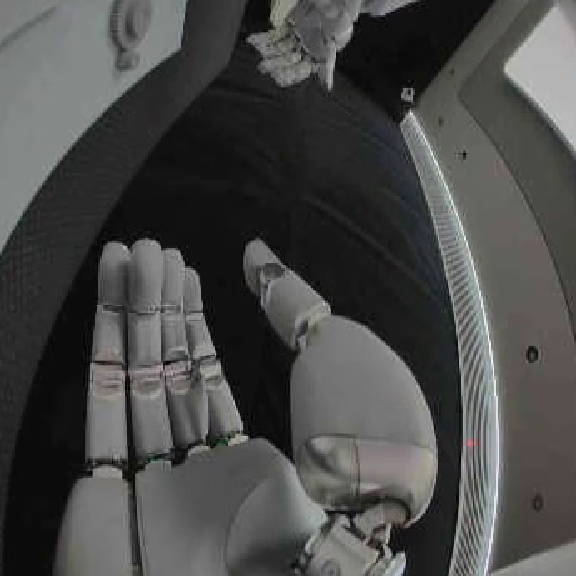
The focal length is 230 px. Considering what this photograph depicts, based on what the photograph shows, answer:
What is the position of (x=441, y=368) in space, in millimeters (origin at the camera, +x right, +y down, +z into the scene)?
(848, 325, 1036)

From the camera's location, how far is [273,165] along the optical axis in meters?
0.921

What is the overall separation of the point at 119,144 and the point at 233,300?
429 millimetres

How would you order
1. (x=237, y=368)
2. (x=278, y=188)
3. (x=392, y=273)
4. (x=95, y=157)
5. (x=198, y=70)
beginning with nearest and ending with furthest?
(x=95, y=157) < (x=198, y=70) < (x=237, y=368) < (x=278, y=188) < (x=392, y=273)

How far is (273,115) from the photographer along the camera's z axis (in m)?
1.097

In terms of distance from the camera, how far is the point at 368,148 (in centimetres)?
153.8

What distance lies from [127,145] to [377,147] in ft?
6.089

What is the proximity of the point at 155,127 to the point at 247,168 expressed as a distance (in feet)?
1.795

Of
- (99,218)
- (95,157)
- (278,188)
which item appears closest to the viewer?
(95,157)

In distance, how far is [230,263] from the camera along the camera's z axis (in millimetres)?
640

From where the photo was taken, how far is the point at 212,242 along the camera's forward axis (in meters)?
0.646

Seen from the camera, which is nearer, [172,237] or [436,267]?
[172,237]

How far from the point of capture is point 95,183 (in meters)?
0.202

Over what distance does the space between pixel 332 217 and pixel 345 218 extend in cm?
9.1

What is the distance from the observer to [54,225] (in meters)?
0.146

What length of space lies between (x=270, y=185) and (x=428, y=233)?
4.397 ft

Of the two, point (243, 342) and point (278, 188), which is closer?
point (243, 342)

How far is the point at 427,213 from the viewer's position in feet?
5.547

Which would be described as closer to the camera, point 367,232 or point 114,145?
point 114,145

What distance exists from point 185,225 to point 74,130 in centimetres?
49.1

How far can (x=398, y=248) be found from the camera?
1203 millimetres

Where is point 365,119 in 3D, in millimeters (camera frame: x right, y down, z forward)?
(745, -1236, 1810)

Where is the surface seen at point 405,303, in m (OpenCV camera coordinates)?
(0.593, 0.054, 1.051)
